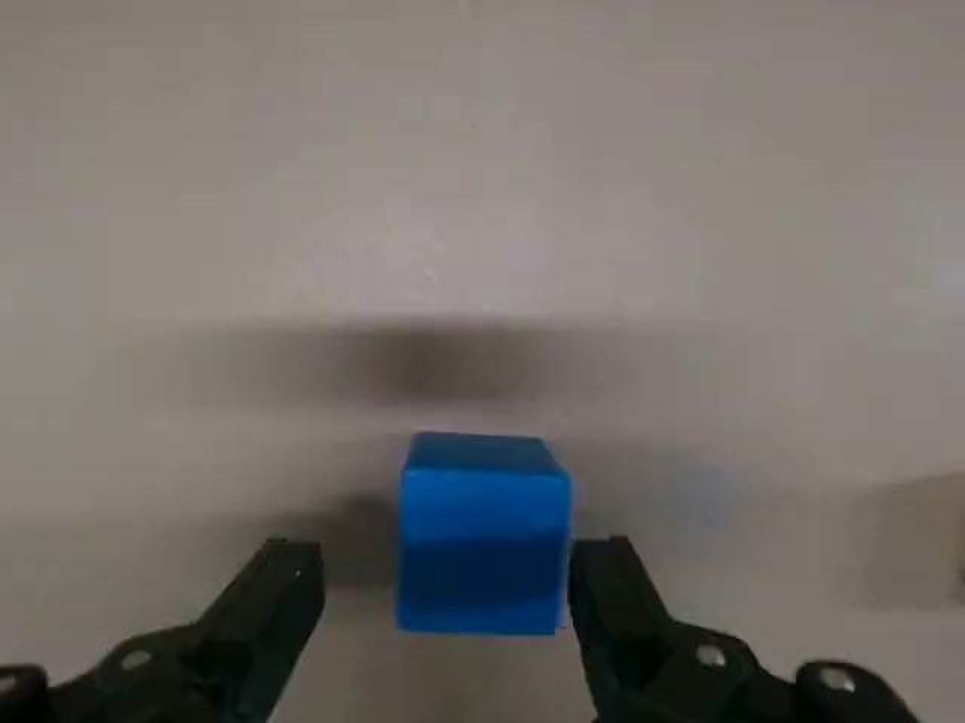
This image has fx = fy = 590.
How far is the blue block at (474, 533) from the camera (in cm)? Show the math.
Physical size ≈ 4.7 cm
Opposite edges: (400, 531), (569, 536)
Size in pixels = √((569 − 400)² + (536 − 531)²) = 169 px
Distance = focal length × physical size ÷ size in pixels = 590 × 4.7 ÷ 169 = 16.4 cm
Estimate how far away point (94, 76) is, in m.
0.191
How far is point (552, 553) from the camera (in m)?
0.163
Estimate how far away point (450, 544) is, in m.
0.161
